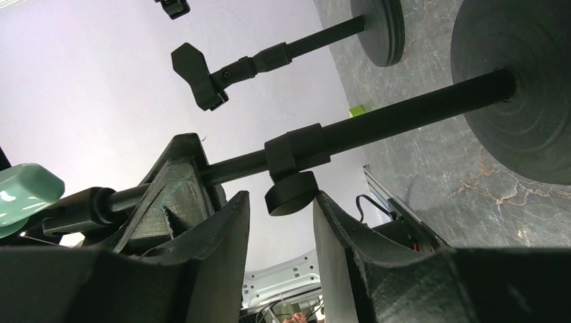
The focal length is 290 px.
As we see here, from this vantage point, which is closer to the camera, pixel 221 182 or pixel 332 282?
pixel 332 282

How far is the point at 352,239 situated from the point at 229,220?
42 millimetres

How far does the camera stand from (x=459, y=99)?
5.76 inches

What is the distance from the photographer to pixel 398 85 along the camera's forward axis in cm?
34.3

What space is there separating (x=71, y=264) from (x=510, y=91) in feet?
0.61

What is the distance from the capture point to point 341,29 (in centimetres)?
31.7

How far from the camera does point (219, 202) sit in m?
0.18

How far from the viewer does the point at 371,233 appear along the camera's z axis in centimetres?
8.9

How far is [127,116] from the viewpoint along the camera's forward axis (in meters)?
0.77

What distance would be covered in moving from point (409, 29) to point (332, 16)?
11.75 inches

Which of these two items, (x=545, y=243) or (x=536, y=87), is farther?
(x=545, y=243)

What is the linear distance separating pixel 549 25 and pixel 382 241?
12.1 cm

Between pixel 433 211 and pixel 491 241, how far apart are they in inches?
4.74

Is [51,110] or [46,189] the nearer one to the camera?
[46,189]

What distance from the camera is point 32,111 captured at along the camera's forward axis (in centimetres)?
77.4

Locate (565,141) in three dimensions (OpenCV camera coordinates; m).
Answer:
(0.130, -0.010, 0.133)

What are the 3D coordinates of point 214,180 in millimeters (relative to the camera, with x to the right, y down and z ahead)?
(-38, 10, 160)

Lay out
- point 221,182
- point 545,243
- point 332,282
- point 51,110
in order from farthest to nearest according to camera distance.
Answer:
1. point 51,110
2. point 545,243
3. point 221,182
4. point 332,282

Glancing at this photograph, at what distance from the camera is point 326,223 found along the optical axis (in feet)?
0.33

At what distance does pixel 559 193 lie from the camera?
0.17 metres

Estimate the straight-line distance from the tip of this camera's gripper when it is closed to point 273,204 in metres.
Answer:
0.01

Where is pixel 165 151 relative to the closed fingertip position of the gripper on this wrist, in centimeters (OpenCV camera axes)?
(-6.1, -2.3, 0.5)

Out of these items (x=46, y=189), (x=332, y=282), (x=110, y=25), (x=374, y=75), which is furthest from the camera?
(x=110, y=25)

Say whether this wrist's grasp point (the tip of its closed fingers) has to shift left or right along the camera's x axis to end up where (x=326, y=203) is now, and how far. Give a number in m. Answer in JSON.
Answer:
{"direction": "right", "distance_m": 0.019}

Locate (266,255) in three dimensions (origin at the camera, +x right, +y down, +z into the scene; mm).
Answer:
(-52, 270, 844)

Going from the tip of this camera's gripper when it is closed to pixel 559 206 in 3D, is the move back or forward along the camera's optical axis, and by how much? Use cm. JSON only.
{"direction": "forward", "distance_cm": 2.0}

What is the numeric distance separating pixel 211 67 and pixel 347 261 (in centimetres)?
75.0
